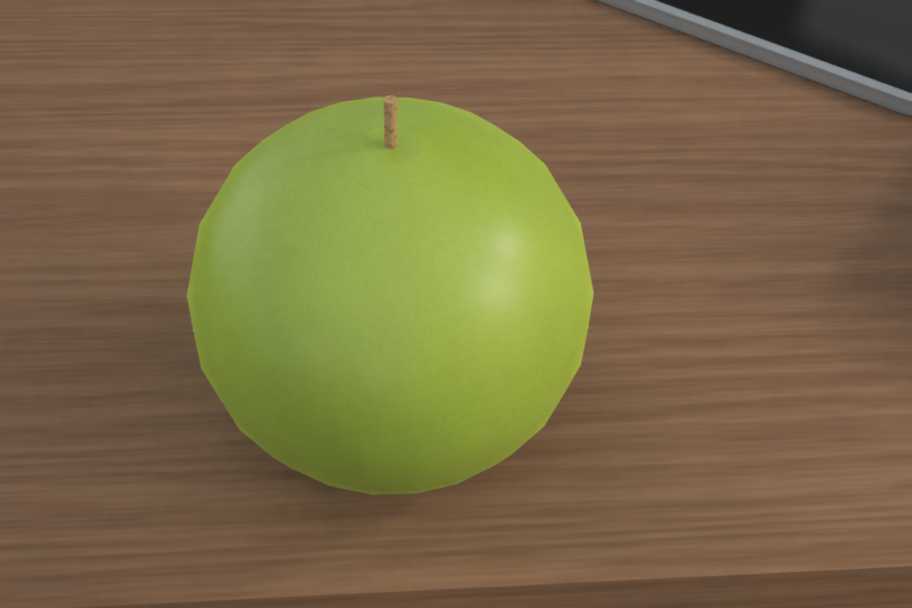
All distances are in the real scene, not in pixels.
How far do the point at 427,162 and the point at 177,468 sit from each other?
0.09m

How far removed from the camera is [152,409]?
0.876 feet

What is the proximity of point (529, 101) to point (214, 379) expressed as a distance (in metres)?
0.17

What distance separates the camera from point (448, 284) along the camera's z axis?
0.665 feet

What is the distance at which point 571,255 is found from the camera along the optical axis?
0.22 m

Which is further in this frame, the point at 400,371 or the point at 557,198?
the point at 557,198

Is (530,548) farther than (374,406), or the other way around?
(530,548)

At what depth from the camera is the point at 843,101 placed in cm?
36.9

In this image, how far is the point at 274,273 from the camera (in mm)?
206

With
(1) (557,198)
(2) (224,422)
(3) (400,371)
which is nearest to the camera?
(3) (400,371)

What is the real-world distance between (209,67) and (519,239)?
19.5cm

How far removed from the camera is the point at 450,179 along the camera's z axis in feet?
0.69

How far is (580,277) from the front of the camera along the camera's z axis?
224 mm

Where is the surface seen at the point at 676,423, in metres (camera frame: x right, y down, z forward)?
(0.052, 0.028, 0.269)

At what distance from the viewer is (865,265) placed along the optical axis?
0.31 m

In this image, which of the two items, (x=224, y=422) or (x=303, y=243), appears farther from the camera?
(x=224, y=422)

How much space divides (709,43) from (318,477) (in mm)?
235

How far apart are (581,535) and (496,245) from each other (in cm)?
7.4

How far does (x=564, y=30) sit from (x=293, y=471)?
0.672ft

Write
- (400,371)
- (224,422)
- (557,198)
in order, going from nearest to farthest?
(400,371), (557,198), (224,422)

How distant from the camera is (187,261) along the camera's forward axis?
0.30 m

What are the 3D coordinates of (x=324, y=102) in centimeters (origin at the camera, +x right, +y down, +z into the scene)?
(-4.1, -6.3, 35.9)

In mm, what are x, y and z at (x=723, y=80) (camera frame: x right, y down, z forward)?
(87, -73, 375)
